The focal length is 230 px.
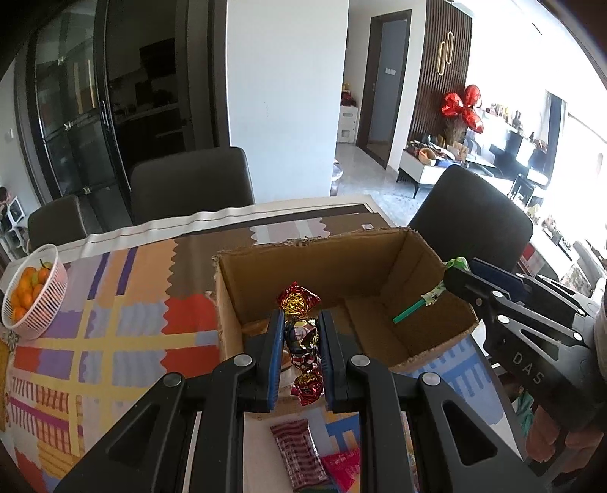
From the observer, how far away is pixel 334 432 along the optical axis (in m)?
0.228

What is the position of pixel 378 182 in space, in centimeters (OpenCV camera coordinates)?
(85.5, -83.5, 237.4)

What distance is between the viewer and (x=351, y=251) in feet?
0.875

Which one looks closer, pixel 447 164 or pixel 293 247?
pixel 293 247

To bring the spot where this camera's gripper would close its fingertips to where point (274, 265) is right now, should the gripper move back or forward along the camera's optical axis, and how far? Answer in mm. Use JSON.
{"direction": "forward", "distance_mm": 120}

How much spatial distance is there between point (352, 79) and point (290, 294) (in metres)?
3.926

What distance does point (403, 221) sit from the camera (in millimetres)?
1874

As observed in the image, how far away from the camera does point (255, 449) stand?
208 mm

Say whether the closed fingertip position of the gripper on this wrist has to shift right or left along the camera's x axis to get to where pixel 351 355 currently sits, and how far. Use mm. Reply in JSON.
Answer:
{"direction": "right", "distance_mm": 19}

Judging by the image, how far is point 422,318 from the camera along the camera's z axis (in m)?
0.269

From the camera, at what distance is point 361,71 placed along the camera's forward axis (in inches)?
98.04

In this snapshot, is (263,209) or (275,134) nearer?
(263,209)

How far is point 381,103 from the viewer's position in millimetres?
2674

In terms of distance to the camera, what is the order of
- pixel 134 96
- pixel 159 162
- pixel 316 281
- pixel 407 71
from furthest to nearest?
1. pixel 134 96
2. pixel 407 71
3. pixel 159 162
4. pixel 316 281

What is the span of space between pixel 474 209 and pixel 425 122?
2.028 meters

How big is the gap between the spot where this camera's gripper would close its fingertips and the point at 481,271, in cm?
14.1

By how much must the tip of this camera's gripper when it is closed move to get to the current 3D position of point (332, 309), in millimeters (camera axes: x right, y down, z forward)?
(50, 44, 219)

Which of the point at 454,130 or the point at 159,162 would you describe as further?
the point at 454,130

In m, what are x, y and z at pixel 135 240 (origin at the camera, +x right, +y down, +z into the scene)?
(-0.400, -0.043, 0.460)

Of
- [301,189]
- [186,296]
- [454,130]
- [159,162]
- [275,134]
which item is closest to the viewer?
[186,296]

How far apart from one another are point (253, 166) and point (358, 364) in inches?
52.24

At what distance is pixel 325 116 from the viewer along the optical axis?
1.117 m

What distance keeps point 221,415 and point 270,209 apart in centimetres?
53.4

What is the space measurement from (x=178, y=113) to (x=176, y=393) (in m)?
3.337

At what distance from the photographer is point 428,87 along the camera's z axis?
1619 millimetres

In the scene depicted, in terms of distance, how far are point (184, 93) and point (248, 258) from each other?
1.418 m

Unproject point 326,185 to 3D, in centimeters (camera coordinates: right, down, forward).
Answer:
(17.0, -47.1, 145.9)
